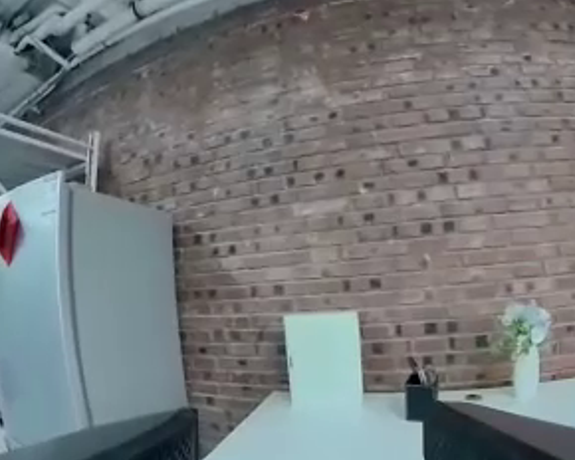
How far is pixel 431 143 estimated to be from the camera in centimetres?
100.3

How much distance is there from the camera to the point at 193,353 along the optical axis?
1.187 meters

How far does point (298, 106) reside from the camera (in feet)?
3.847

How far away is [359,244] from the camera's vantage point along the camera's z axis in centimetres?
104.0

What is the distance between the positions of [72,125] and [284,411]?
1.944 metres

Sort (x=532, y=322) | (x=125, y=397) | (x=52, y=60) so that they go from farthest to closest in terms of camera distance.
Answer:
(x=52, y=60)
(x=125, y=397)
(x=532, y=322)

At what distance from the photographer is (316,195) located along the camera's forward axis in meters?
1.109

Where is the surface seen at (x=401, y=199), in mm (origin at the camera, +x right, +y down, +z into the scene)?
(399, -114, 1015)

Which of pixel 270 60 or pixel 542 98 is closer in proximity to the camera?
pixel 542 98

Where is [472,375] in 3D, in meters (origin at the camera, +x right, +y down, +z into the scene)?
(0.648, 0.497, 0.857)

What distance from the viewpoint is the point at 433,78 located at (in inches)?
40.38

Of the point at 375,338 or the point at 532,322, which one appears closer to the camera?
the point at 532,322

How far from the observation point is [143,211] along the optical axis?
1052mm

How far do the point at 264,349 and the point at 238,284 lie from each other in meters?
0.277

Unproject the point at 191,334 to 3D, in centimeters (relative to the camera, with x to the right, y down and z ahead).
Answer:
(-41.5, 43.8, 120.0)

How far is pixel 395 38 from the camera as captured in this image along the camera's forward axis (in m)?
1.087

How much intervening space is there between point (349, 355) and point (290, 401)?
0.286 meters

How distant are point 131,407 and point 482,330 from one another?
121.6 centimetres

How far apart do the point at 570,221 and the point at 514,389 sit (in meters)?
0.623

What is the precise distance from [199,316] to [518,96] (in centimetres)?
153.9

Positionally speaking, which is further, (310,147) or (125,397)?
(310,147)

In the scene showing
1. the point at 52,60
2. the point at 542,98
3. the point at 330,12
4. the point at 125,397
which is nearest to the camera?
the point at 125,397

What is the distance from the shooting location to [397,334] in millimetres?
960
